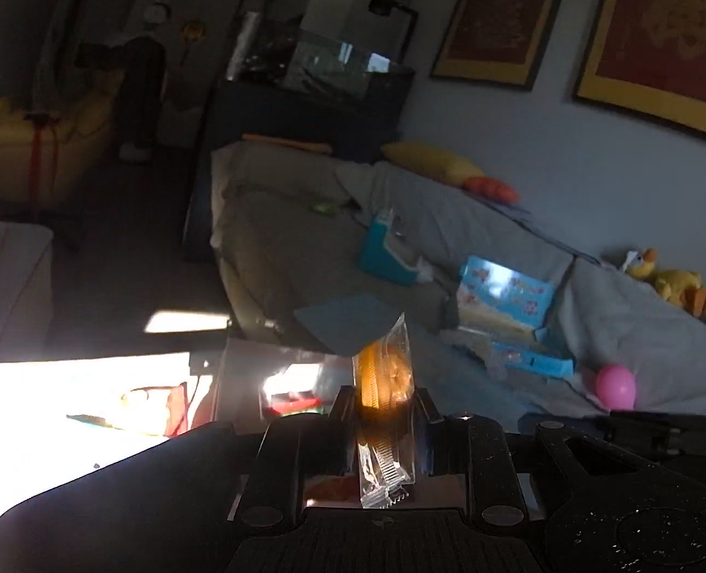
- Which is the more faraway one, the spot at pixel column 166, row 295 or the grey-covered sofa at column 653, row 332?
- the spot at pixel column 166, row 295
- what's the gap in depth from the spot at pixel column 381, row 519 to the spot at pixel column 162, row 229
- 201.8cm
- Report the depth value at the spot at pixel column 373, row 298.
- 95.9cm
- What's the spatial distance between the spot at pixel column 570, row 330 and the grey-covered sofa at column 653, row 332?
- 22.4cm
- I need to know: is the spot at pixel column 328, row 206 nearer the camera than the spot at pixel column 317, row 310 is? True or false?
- false
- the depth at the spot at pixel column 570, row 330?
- 92.4cm
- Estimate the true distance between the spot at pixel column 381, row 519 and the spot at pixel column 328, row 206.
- 159.2cm
